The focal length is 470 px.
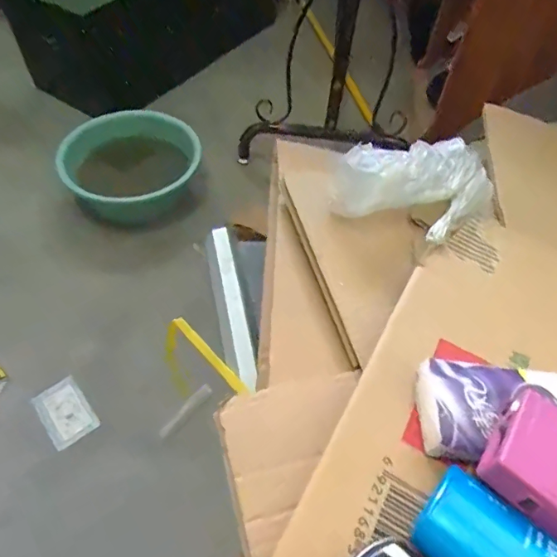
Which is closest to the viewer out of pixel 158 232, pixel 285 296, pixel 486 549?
pixel 486 549

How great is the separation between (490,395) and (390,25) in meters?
0.99

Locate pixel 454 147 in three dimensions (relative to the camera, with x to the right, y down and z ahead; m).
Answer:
(0.181, -0.135, 0.480)

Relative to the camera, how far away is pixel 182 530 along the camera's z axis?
0.93 metres

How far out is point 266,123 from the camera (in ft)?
4.04

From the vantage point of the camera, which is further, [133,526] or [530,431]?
[133,526]

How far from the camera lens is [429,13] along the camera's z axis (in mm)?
1133

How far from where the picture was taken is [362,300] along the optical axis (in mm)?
384

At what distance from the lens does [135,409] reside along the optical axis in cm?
98.8

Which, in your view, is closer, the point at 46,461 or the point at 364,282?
the point at 364,282

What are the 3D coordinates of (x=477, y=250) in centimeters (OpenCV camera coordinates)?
(16.8, -2.4, 39.6)

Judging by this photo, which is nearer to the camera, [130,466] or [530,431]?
[530,431]

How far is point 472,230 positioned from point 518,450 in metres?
0.22

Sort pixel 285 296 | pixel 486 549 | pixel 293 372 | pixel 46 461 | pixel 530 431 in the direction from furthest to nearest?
pixel 46 461
pixel 285 296
pixel 293 372
pixel 530 431
pixel 486 549

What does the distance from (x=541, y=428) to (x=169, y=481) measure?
0.82m

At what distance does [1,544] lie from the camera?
0.85 m

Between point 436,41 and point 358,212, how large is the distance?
1.04 m

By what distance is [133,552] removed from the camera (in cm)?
90.9

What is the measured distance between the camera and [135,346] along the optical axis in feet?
3.35

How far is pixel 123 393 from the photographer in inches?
39.75

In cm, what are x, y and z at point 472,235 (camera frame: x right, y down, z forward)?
(16.9, -3.7, 40.5)

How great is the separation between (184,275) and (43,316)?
1.206 ft

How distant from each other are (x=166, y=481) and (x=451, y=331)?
0.76 m
